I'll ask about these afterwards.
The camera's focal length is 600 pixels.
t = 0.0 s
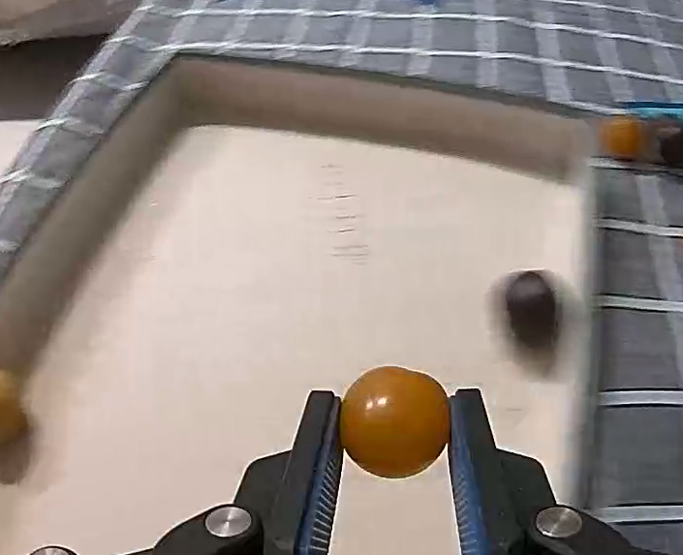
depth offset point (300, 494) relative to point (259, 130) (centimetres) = -19.9
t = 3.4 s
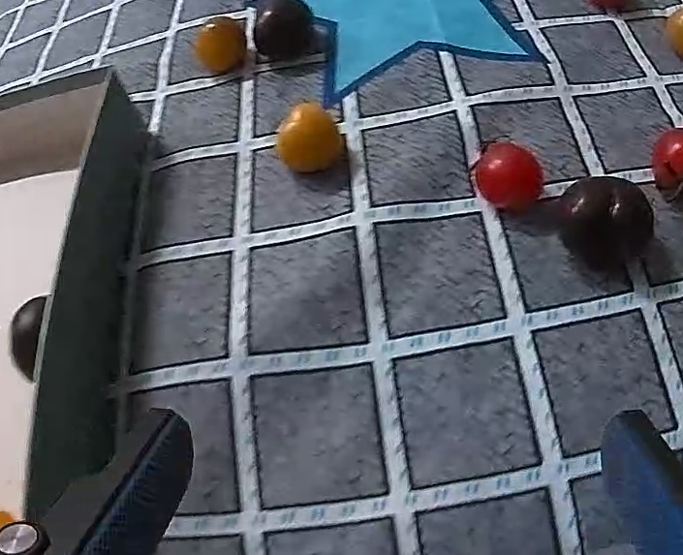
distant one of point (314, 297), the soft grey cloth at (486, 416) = point (314, 297)
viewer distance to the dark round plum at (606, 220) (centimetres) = 15.0
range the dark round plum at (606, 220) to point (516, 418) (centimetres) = 5.9
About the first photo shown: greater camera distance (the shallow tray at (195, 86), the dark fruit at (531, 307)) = shallow tray
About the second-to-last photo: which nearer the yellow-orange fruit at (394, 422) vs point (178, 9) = yellow-orange fruit at (394, 422)
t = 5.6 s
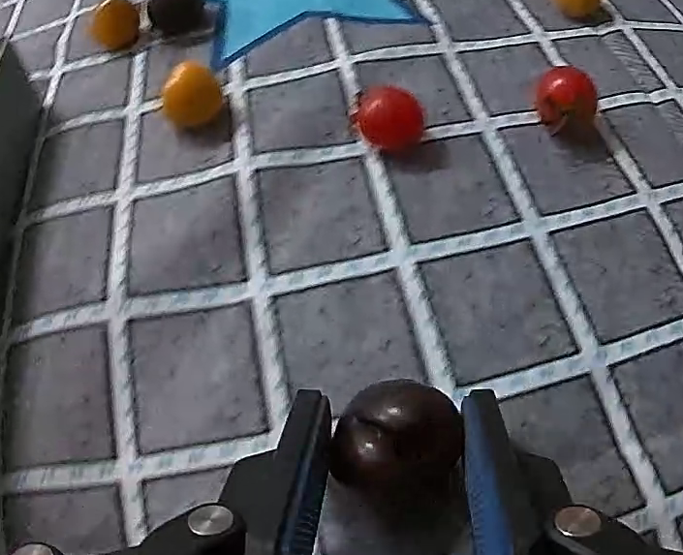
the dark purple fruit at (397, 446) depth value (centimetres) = 10.9
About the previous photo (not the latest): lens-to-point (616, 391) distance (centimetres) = 14.6
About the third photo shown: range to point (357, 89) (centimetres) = 19.7
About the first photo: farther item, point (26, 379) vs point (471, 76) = point (471, 76)
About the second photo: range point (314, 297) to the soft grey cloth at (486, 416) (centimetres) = 6.0
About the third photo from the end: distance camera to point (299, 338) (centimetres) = 21.6
